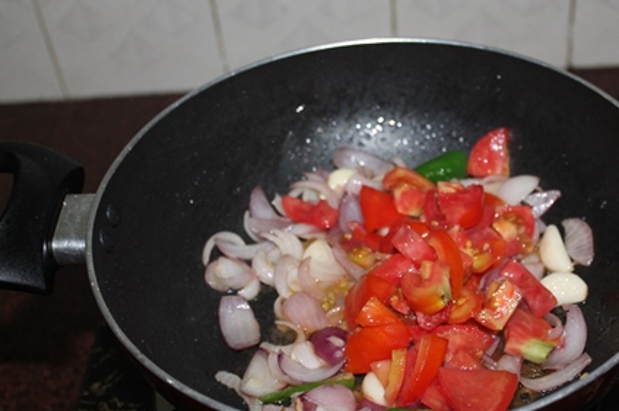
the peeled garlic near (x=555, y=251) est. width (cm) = 1.4
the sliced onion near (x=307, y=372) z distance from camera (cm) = 59.9
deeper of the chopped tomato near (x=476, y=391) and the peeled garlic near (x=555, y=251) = peeled garlic
